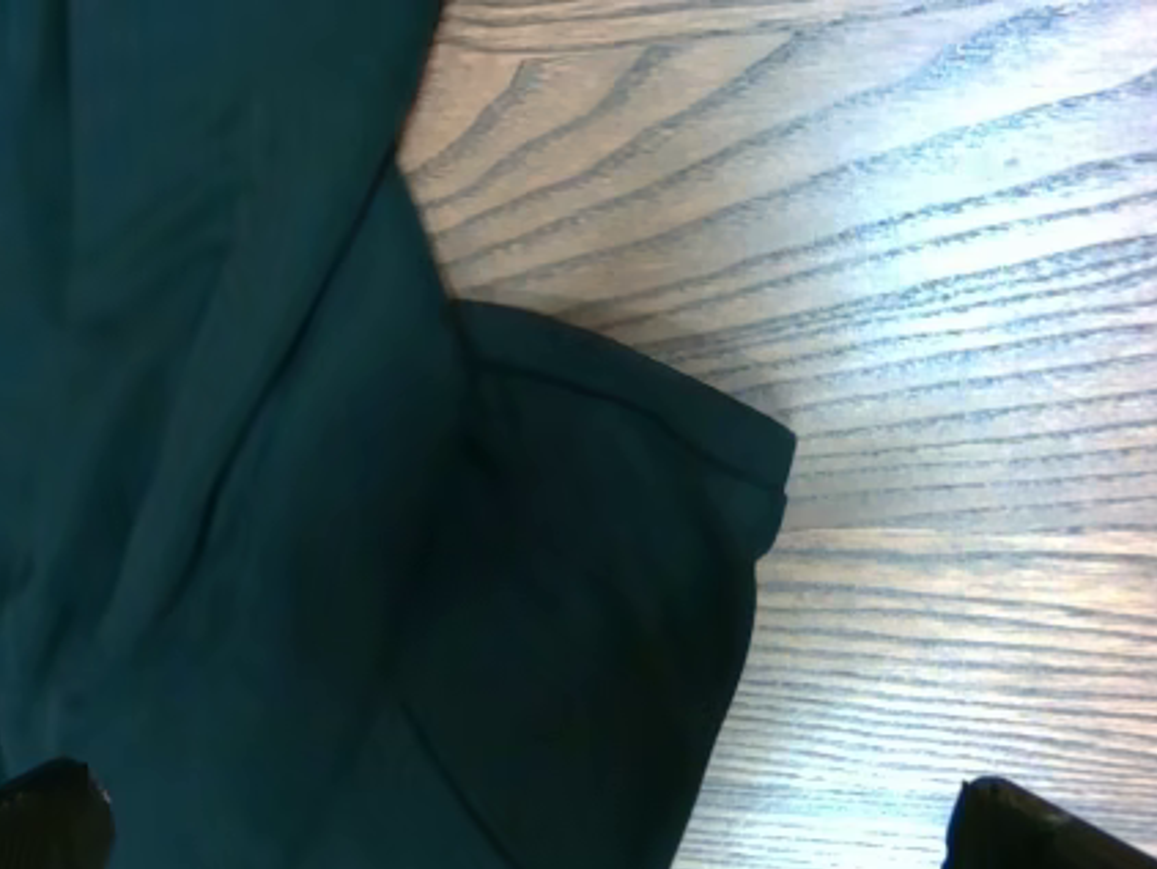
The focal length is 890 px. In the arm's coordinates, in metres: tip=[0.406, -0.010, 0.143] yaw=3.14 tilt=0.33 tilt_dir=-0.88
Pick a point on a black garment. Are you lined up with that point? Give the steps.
Black garment: at (176, 508)
Where the gripper would land: (643, 523)
Offset right in the picture ≈ -0.120 m
Offset up in the picture ≈ 0.002 m
Picture right, in the arm's axes = (cos(yaw), sin(yaw)) = (cos(3.14), sin(3.14)) = (-1.000, 0.002)
Picture up, in the arm's axes = (-sin(yaw), cos(yaw)) = (-0.002, -1.000)
Move = offset right × picture right + offset up × picture up = -0.120 × (-1.000, 0.002) + 0.002 × (-0.002, -1.000) = (0.120, -0.002) m
Target = tip + move = (0.406, -0.010) + (0.120, -0.002) = (0.526, -0.012) m
Length of the move = √(0.120² + (-0.002)²) = 0.120 m
Lined up (within 0.02 m)? 0.120 ≥ 0.02, so no
